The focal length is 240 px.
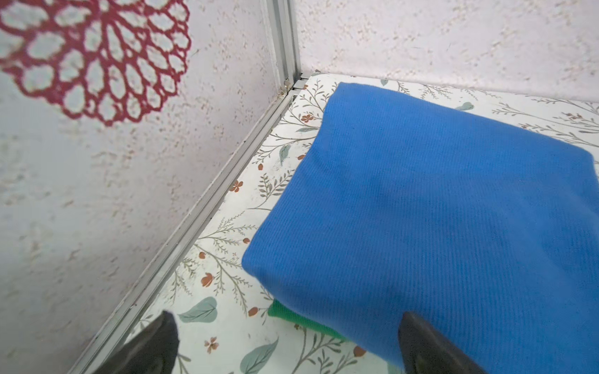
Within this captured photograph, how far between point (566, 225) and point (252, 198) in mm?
234

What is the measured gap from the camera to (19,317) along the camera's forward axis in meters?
0.18

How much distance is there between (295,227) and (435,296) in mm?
78

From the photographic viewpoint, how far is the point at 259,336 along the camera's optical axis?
0.18 m

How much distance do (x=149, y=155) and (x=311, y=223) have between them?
0.660ft

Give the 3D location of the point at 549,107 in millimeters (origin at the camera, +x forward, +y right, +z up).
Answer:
(276, 280, 83)

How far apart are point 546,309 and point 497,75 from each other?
0.33 meters

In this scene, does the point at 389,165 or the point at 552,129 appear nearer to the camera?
the point at 389,165

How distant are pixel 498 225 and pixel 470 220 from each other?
0.042 ft

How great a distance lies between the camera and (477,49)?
314 mm

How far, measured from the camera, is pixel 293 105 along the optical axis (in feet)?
1.14

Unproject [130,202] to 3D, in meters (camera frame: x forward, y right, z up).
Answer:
(0.239, -0.175, -0.015)

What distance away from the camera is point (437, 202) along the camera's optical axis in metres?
0.14

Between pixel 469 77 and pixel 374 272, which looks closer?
pixel 374 272

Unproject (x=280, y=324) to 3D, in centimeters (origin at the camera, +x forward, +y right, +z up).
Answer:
(18.2, -1.5, -10.1)

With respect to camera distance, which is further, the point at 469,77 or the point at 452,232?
the point at 469,77

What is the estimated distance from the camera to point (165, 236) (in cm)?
28.8

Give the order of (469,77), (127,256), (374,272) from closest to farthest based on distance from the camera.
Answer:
1. (374,272)
2. (127,256)
3. (469,77)

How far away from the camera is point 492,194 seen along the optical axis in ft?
0.48

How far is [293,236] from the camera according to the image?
14.0 cm

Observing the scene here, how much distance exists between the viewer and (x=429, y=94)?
0.32 m

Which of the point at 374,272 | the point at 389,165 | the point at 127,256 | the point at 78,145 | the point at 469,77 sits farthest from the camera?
the point at 469,77

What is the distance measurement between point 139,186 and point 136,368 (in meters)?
0.22
